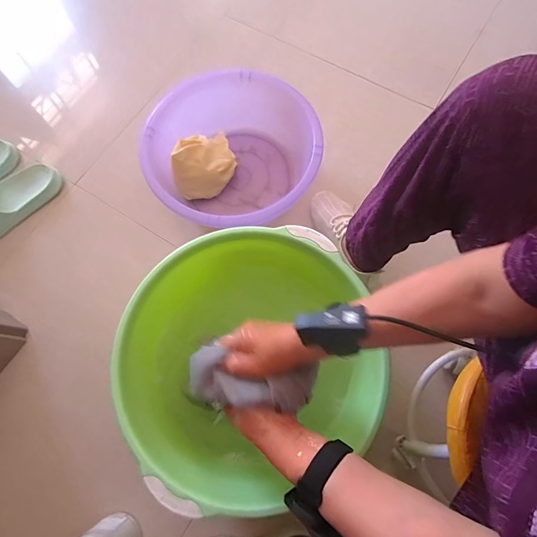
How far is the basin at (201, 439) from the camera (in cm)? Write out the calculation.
Edges: (248, 227), (248, 517)
Physical size ≈ 45.6 cm
Size in pixels = 517 − 227 = 290 px
Focal length ≈ 340 px
Distance from the camera = focal length × physical size / size in pixels = 340 × 45.6 / 290 = 53.5 cm
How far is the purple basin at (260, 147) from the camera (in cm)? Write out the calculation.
Edges: (138, 150), (323, 150)
Physical size ≈ 37.2 cm
Size in pixels = 323 − 138 = 185 px
Distance from the camera = focal length × physical size / size in pixels = 340 × 37.2 / 185 = 68.4 cm
